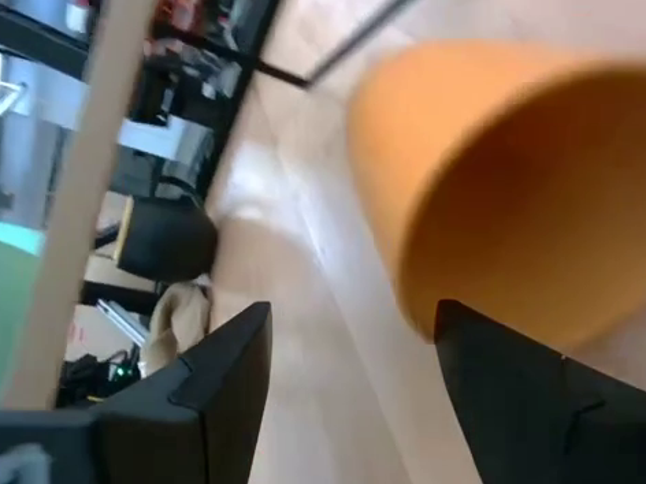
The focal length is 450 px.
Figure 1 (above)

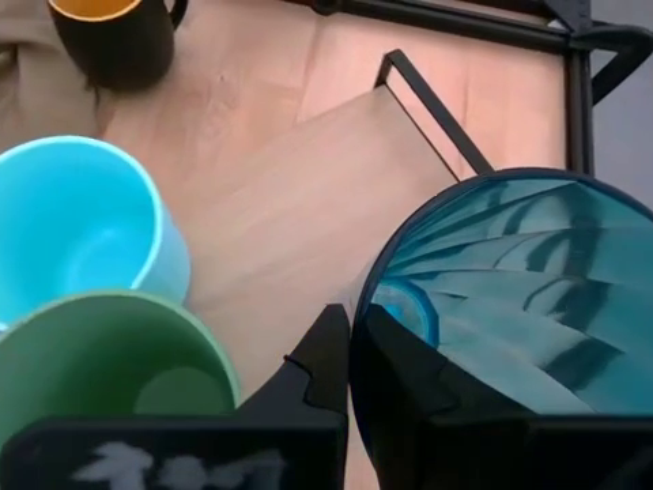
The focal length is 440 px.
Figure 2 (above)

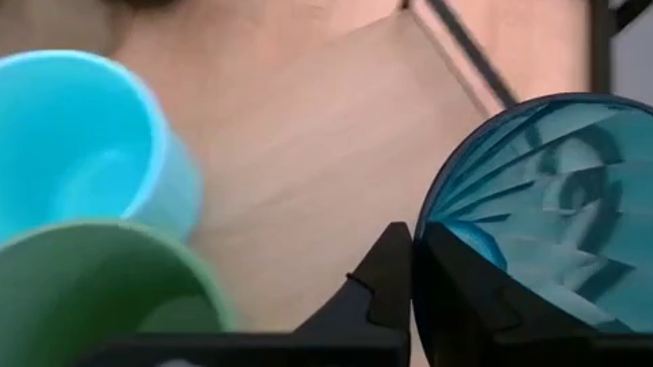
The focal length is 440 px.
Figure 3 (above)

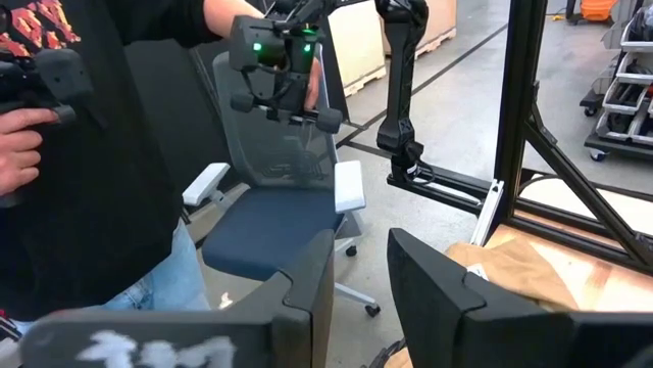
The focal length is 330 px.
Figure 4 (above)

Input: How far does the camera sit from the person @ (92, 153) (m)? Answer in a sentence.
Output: It's about 0.53 meters away.
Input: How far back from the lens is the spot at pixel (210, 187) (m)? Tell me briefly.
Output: Depth: 1.35 meters.
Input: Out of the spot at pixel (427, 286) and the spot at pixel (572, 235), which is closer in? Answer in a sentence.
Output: Pretty sure it's the spot at pixel (427, 286).
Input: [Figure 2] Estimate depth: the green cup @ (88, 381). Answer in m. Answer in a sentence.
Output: The depth is 0.19 meters.
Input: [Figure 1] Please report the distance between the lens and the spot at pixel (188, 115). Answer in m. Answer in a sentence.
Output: I'd say 0.61 meters.
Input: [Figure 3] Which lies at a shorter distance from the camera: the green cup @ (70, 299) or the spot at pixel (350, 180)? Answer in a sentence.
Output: The green cup @ (70, 299) is the nearer one.
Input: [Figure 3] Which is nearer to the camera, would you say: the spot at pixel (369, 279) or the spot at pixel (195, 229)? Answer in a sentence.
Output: I'd say the spot at pixel (369, 279).
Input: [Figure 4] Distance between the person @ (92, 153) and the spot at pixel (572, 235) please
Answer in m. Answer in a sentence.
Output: That's roughly 0.84 meters.
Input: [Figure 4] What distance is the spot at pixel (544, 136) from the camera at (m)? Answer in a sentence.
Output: I'd say 0.52 meters.
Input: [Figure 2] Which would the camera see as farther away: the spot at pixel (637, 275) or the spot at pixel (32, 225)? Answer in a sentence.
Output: It would be the spot at pixel (32, 225).
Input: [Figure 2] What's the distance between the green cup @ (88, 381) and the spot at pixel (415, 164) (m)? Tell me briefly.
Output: Just about 0.24 meters.
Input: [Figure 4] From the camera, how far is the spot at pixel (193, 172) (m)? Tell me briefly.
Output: 2.31 meters, roughly.
